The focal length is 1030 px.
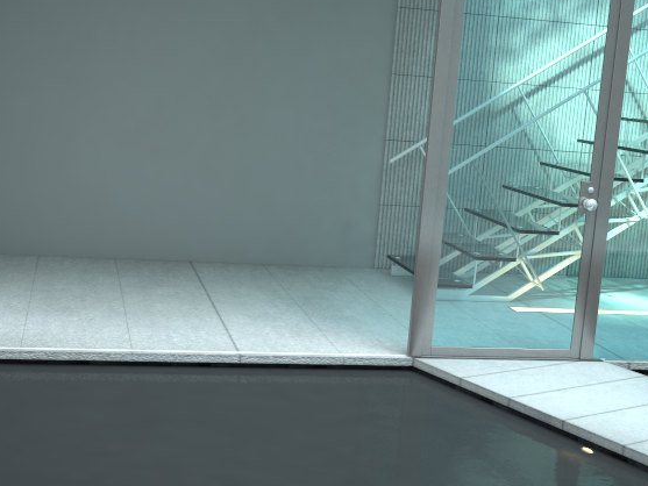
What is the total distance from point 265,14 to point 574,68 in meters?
2.23

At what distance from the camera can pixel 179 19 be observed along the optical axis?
234 inches

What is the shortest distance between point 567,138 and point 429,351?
1098 mm

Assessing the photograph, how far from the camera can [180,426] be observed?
141 inches

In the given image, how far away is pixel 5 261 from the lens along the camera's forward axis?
5768 mm

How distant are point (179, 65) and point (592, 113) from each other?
8.37ft

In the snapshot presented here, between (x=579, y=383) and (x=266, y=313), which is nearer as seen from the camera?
(x=579, y=383)

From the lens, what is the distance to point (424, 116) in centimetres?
639

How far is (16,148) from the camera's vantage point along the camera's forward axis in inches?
231

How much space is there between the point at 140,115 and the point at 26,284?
130 centimetres

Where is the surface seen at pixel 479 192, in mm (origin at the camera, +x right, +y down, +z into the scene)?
(667, -218, 4441)

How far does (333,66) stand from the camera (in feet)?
20.4

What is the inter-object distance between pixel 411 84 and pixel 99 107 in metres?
1.89

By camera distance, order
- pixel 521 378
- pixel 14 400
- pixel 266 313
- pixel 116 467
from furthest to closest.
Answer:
pixel 266 313
pixel 521 378
pixel 14 400
pixel 116 467

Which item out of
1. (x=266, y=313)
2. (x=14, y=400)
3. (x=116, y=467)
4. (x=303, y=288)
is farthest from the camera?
(x=303, y=288)

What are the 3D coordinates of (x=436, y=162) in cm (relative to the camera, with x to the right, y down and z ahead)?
(48, -34, 436)

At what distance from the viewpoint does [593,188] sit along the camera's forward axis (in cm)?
456

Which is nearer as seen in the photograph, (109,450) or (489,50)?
(109,450)

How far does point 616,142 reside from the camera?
4534 mm

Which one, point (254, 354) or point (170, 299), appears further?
point (170, 299)

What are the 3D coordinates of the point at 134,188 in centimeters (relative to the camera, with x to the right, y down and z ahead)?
(-112, -32, 606)

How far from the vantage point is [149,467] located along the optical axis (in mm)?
3188

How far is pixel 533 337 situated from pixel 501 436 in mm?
949
